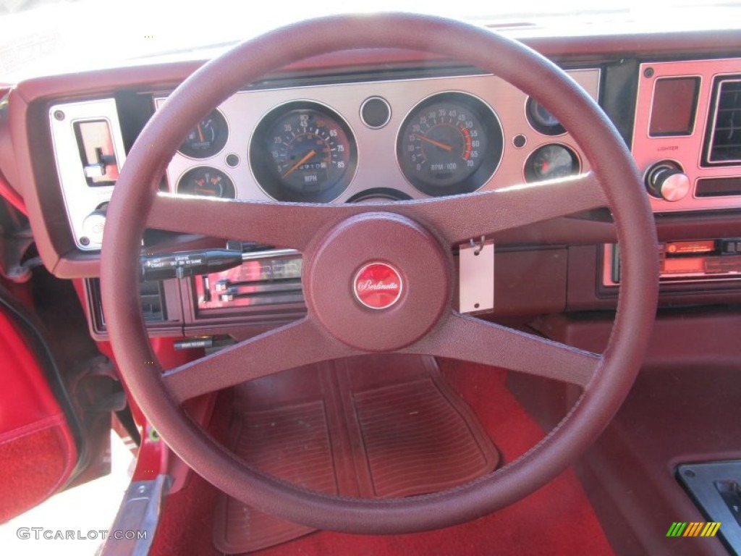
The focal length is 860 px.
> How wide is the horn button located at (378, 281) from the gripper's point of view? Give it in millimeters.
98
> To pick up the white hang tag located at (475, 278), how wide is it across? Give it in millimeters.
29
> Need to know how long the steering wheel spoke located at (508, 208) is before moving on. Give it in millimeters.
148
> Grasp planning: width of the steering wheel spoke located at (508, 208)? Give it in millimeters.
28
> Looking at the picture, what's the actual width of the steering wheel rim located at (341, 218)? Give it in millimeters.
381
> length the white hang tag located at (475, 278) please
Give it in millimeters.
56
> Please compare the steering wheel rim located at (341, 218) and the instrument cluster located at (377, 140) and say which is nearer to the camera.
steering wheel rim
> Which one is closer to the lens, the steering wheel spoke located at (508, 208) or the white hang tag located at (475, 278), in this image?
steering wheel spoke
